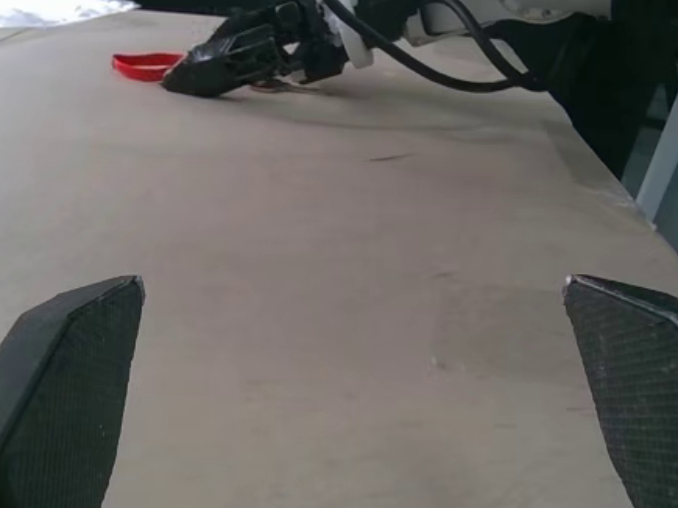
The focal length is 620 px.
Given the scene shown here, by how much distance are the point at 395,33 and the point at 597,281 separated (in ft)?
0.971

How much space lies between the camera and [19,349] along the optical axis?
0.222ft

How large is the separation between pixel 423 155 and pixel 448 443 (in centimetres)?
19.6

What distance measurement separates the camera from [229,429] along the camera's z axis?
150 millimetres

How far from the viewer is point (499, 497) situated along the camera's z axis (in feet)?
0.467

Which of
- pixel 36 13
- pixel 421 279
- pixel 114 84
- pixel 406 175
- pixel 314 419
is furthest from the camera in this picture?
pixel 36 13

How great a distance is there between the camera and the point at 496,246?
0.810 ft

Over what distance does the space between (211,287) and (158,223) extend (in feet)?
0.161

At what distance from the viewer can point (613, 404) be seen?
3.58 inches

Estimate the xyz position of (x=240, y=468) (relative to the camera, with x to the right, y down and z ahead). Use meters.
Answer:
(-0.023, 0.050, 0.141)

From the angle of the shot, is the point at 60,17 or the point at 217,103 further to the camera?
the point at 60,17

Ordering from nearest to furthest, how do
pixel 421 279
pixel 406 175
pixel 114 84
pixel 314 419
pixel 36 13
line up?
1. pixel 314 419
2. pixel 421 279
3. pixel 406 175
4. pixel 114 84
5. pixel 36 13

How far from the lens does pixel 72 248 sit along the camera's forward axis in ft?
0.704

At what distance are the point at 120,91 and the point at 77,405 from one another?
34.5cm

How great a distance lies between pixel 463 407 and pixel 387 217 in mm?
109

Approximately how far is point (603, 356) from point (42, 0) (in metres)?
0.596

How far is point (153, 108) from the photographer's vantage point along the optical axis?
0.353 metres

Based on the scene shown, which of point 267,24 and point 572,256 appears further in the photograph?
point 267,24

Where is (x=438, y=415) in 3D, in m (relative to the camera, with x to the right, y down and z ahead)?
(0.026, 0.042, 0.164)

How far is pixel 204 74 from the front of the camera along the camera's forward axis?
1.205ft

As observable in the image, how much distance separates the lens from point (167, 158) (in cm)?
29.1

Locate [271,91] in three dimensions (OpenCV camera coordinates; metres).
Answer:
(-0.044, -0.106, 0.398)
